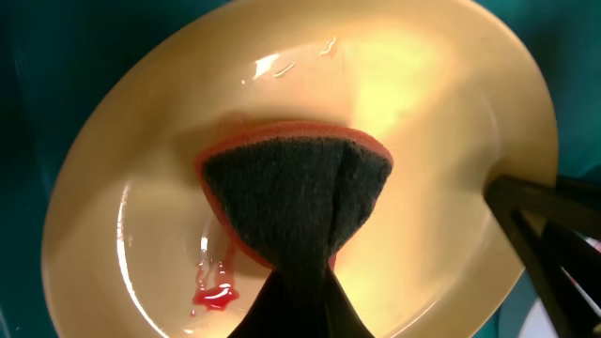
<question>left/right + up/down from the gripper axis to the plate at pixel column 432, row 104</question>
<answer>right 5.1 centimetres; up 4.3 centimetres</answer>
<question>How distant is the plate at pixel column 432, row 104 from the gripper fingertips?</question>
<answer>8.1 centimetres</answer>
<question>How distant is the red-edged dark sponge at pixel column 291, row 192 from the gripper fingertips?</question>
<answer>3.2 centimetres</answer>
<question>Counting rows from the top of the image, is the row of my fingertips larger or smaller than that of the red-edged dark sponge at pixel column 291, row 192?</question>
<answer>larger</answer>
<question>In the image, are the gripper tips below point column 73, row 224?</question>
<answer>yes</answer>
